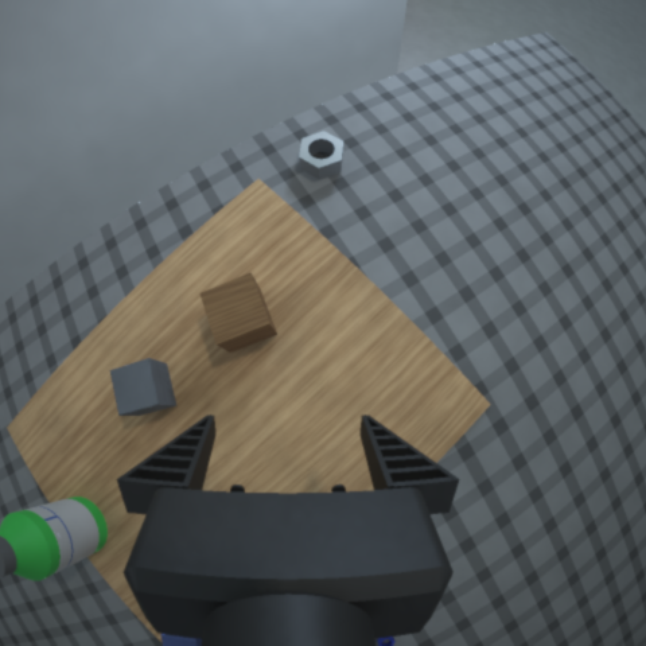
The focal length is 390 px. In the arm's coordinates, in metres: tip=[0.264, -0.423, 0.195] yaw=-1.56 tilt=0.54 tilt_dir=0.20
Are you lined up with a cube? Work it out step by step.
Cube: at (237, 314)
Where the gripper would land: (304, 419)
Offset right in the picture ≈ -0.044 m
Offset up in the picture ≈ 0.075 m
Picture right, in the arm's axes = (cos(yaw), sin(yaw)) = (cos(-1.56), sin(-1.56)) = (0.011, -1.000)
Picture up, in the arm's axes = (-sin(yaw), cos(yaw)) = (1.000, 0.011)
Move = offset right * picture right + offset up * picture up = -0.044 * (0.011, -1.000) + 0.075 * (1.000, 0.011) = (0.075, 0.045) m
Goal = tip + move = (0.264, -0.423) + (0.075, 0.045) = (0.339, -0.378) m
Length of the move = sqrt(0.075^2 + 0.045^2) = 0.087 m
Lined up (within 0.02 m)? 0.087 >= 0.02, so no
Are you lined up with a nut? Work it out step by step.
Nut: at (320, 146)
Where the gripper would land: (304, 419)
Offset right in the picture ≈ 0.019 m
Offset up in the picture ≈ 0.248 m
Picture right, in the arm's axes = (cos(yaw), sin(yaw)) = (cos(-1.56), sin(-1.56)) = (0.011, -1.000)
Picture up, in the arm's axes = (-sin(yaw), cos(yaw)) = (1.000, 0.011)
Move = offset right * picture right + offset up * picture up = 0.019 * (0.011, -1.000) + 0.248 * (1.000, 0.011) = (0.248, -0.016) m
Goal = tip + move = (0.264, -0.423) + (0.248, -0.016) = (0.512, -0.439) m
Length of the move = sqrt(0.248^2 + (-0.016)^2) = 0.249 m
Lined up (within 0.02 m)? 0.249 >= 0.02, so no
